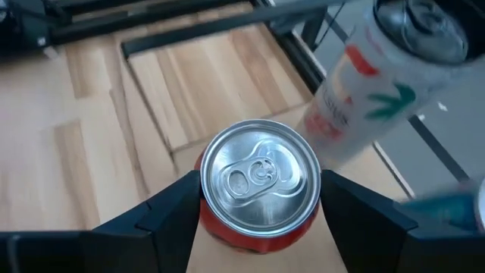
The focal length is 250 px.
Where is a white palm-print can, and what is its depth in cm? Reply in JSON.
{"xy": [364, 83], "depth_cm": 12.5}
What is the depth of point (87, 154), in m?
0.279
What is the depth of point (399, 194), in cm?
23.5
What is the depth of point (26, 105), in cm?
30.0
